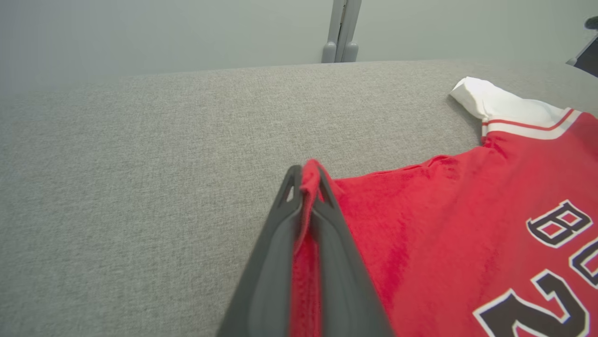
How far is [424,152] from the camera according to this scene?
0.202m

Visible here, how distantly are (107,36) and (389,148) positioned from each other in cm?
66.4

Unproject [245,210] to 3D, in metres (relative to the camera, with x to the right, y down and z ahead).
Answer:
(-0.037, 0.034, 0.156)

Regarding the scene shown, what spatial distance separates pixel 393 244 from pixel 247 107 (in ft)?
0.576

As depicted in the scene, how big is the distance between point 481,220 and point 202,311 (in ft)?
0.627

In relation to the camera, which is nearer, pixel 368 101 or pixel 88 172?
pixel 88 172

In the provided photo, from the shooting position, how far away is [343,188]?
16.9 cm

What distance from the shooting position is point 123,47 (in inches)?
20.76

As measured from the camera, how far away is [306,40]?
0.625 metres

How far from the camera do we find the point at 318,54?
2.190 ft

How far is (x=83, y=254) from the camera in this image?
13.1 centimetres

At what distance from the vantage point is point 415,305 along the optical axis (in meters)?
0.123

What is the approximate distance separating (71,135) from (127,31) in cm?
46.1

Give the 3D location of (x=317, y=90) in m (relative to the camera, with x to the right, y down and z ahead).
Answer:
(0.021, -0.080, 0.258)

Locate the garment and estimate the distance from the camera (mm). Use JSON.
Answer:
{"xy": [386, 218], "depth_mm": 155}

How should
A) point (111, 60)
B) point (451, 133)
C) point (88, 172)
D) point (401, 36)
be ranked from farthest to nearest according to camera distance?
point (401, 36) → point (111, 60) → point (451, 133) → point (88, 172)

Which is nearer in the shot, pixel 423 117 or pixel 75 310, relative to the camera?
pixel 75 310

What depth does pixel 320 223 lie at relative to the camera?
0.074 metres
